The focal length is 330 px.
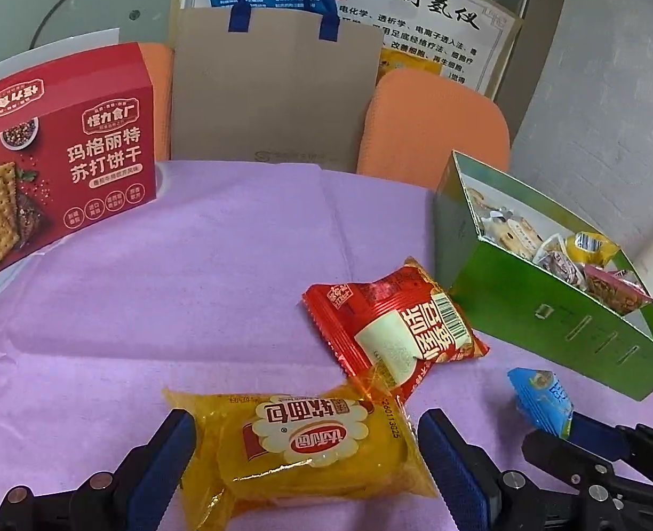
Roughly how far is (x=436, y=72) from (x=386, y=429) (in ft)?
3.298

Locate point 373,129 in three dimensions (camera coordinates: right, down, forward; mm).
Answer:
(90, -262, 589)

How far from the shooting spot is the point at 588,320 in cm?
18.3

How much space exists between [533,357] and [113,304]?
0.303 metres

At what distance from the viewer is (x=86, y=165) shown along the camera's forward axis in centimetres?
19.8

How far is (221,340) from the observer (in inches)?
6.74

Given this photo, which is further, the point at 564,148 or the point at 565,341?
the point at 564,148

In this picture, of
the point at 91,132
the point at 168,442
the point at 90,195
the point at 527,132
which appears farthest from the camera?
the point at 527,132

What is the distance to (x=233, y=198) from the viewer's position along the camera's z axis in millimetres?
288

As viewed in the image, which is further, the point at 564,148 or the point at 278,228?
the point at 564,148

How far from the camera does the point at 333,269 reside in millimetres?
236

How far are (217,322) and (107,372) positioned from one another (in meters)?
0.070

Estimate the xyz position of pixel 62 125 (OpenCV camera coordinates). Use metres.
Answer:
(-0.185, -0.114, 0.166)

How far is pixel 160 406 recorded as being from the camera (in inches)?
5.21

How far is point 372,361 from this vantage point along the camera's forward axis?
0.531ft

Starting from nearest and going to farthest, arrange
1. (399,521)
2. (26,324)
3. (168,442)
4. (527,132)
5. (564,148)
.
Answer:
1. (168,442)
2. (399,521)
3. (26,324)
4. (564,148)
5. (527,132)

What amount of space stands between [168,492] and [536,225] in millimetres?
436

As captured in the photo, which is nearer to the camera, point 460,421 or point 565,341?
point 460,421

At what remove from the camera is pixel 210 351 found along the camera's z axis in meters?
0.164

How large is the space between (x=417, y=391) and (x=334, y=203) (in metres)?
0.200

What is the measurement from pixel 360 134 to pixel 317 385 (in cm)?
65.6

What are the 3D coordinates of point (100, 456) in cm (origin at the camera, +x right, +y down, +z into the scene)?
(-10.4, 8.2, 10.4)

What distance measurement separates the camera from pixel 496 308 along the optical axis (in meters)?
0.206
